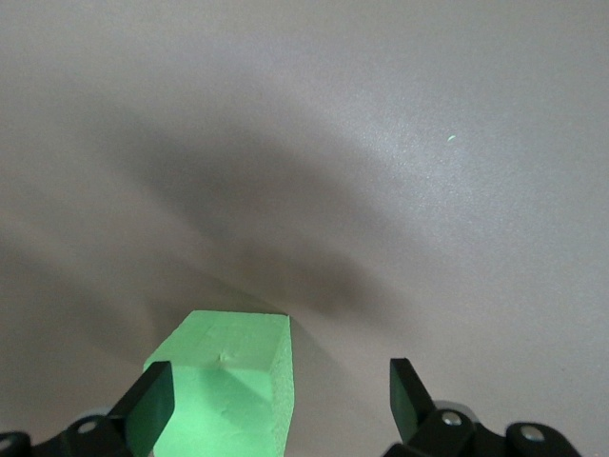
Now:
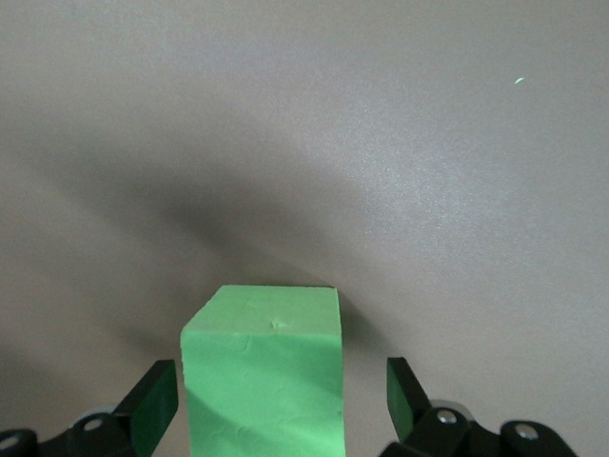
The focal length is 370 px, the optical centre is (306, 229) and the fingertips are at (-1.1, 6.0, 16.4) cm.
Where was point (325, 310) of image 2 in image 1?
[269, 342]
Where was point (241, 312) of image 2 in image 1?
[198, 343]
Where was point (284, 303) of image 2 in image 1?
[238, 332]
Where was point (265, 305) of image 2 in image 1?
[222, 334]
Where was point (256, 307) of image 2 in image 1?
[213, 336]
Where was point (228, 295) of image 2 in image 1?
[194, 322]
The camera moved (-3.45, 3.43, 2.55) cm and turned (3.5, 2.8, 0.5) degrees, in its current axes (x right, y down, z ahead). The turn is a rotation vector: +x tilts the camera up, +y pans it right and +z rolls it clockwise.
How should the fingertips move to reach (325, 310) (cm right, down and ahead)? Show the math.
Match in image 1: (269, 342)
Lens distortion: small
With the camera's turn undone = (269, 342) rotated by (-3.5, -2.8, -0.5) degrees = (251, 368)
Parallax in x = 251 − 325 = -74 px
Pixels from centre = 251 − 306 = -55 px
Depth = (focal length × move right − pixels from centre × move ahead) / parallax = (370 × (-3.45) − (-55) × 2.55) / (-74) = (-1276.5 − (-140.25)) / (-74) = -1136.25 / (-74) = 15.4 cm
Right of the camera = (x − centre x) × depth / focal length = (325 − 306) × 15.4 / 370 = 0.8 cm
Down from the camera = (y − centre y) × depth / focal length = (310 − 229) × 15.4 / 370 = 3.4 cm
From the fingertips = (right, down, depth) − fingertips = (0.8, 3.4, 15.4) − (-1.1, 6.0, 16.4) = (1.9, -2.6, -1.0) cm
Between the fingers? no
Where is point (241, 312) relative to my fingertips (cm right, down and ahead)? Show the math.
Match in image 1: (198, 343)
Lens distortion: small
With the camera's turn undone = (198, 343) rotated by (-3.5, -2.8, -0.5) degrees = (177, 371)
Parallax in x = 177 − 241 = -64 px
Pixels from centre = 177 − 306 = -129 px
Depth = (focal length × move right − pixels from centre × move ahead) / parallax = (370 × (-3.45) − (-129) × 2.55) / (-64) = (-1276.5 − (-328.95)) / (-64) = -947.55 / (-64) = 14.8 cm
Right of the camera = (x − centre x) × depth / focal length = (241 − 306) × 14.8 / 370 = -2.6 cm
Down from the camera = (y − centre y) × depth / focal length = (312 − 229) × 14.8 / 370 = 3.3 cm
From the fingertips = (right, down, depth) − fingertips = (-2.6, 3.3, 14.8) − (-1.1, 6.0, 16.4) = (-1.5, -2.7, -1.6) cm
Between the fingers? no
